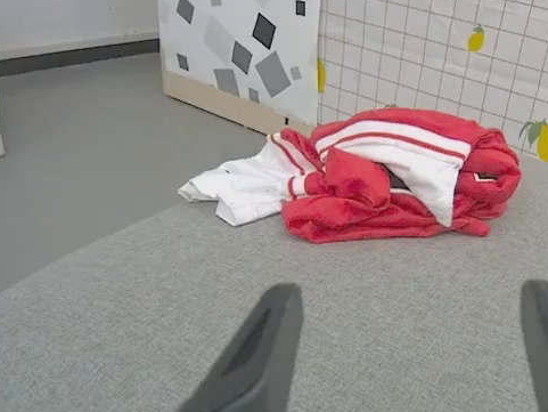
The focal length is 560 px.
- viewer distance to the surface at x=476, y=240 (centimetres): 36.9
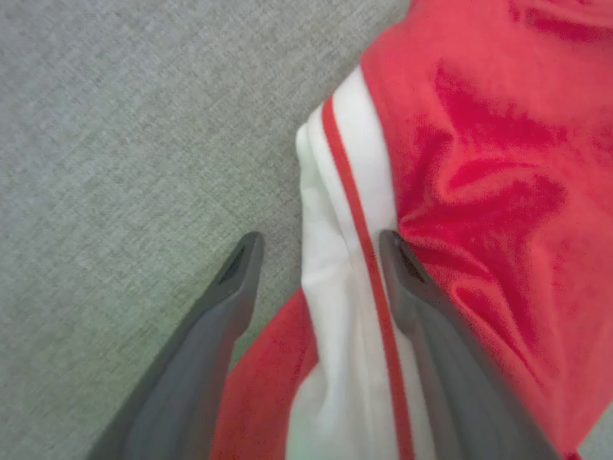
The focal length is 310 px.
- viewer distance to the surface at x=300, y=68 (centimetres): 9.3
